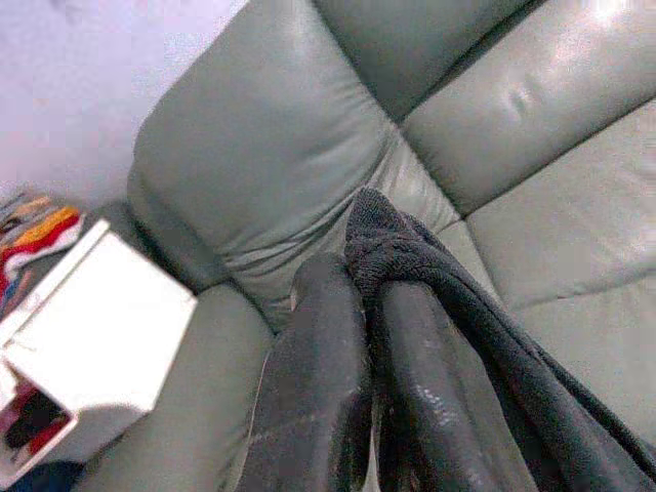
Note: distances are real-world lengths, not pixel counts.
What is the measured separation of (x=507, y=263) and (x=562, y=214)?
11.1 centimetres

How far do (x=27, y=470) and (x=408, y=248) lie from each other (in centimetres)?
107.4

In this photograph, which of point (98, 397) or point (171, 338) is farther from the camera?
point (171, 338)

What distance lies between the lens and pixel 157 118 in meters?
0.913

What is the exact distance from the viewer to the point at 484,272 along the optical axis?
0.683 metres

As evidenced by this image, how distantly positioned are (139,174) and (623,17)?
39.26 inches

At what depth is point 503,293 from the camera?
62.3 cm

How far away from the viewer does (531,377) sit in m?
0.077

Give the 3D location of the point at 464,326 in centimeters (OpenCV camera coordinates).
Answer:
(2.8, 1.7, 8.5)

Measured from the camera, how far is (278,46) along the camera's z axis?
0.786 metres

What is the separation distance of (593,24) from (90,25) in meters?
1.082

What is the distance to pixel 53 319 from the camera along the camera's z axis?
779 mm

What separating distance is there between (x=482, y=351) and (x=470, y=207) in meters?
0.781

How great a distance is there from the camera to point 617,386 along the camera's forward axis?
0.423 metres

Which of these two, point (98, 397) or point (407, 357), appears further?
point (98, 397)

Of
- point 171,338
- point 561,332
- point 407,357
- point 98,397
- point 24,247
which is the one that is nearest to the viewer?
point 407,357

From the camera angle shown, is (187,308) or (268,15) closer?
(268,15)

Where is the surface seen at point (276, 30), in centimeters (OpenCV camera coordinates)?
(-10.3, -40.8, 78.6)

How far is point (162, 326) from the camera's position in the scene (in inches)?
36.91

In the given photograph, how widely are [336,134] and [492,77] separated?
1.004ft

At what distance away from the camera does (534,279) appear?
599 mm

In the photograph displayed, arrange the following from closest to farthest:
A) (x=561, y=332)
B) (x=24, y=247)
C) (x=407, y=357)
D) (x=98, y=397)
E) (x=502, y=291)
(x=407, y=357) → (x=561, y=332) → (x=502, y=291) → (x=98, y=397) → (x=24, y=247)

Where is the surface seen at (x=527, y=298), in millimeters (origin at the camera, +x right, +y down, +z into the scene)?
(281, 78, 589)
